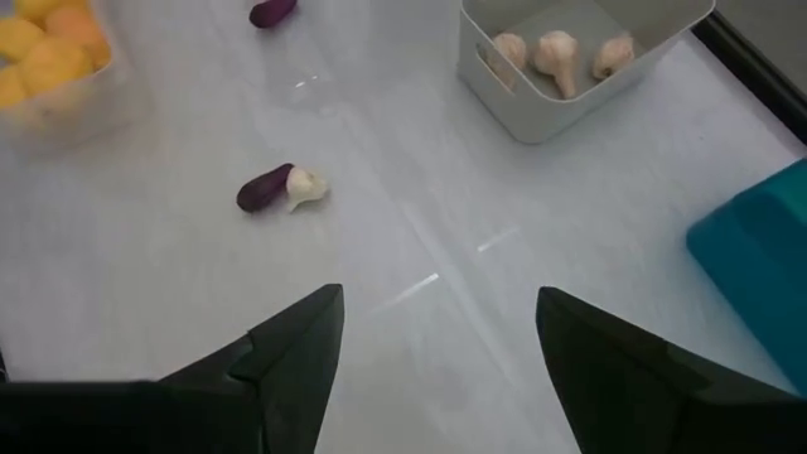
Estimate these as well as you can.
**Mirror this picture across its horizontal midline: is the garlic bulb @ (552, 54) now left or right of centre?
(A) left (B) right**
B

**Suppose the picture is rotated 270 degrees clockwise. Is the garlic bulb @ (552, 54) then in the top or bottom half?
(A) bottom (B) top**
B

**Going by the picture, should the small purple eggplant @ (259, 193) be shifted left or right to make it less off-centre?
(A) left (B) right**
B

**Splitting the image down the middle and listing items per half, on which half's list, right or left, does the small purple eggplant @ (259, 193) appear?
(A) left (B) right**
A

